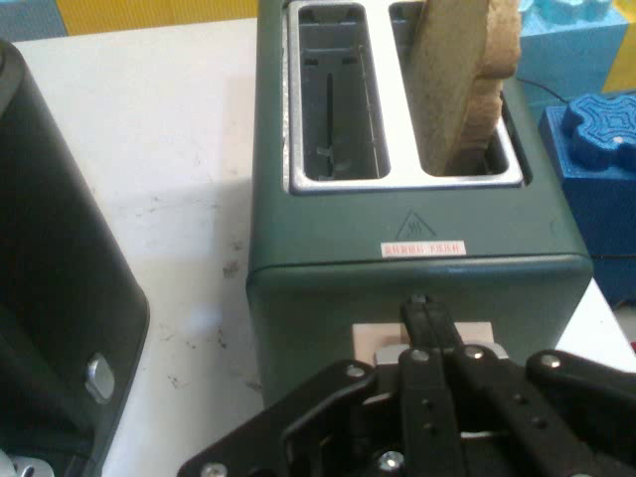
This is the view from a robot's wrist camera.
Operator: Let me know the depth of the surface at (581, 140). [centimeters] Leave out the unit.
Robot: 85.4
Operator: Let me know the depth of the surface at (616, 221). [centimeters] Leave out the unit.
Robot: 91.2
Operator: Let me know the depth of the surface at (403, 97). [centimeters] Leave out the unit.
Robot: 27.5
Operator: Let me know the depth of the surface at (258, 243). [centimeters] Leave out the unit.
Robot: 22.2
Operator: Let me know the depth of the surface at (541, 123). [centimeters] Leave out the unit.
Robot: 96.3
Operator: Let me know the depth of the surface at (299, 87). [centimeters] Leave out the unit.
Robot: 28.0
